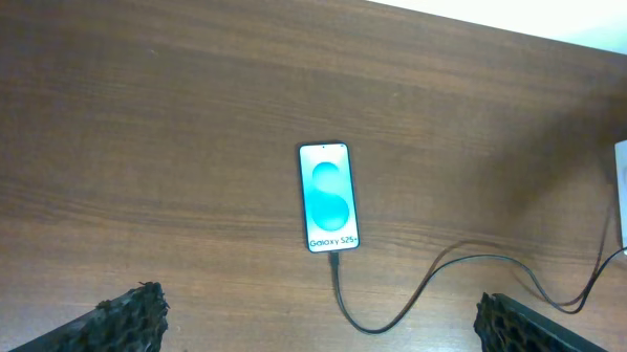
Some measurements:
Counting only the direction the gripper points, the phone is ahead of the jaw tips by 358 mm.
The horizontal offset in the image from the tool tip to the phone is 4 mm to the right.
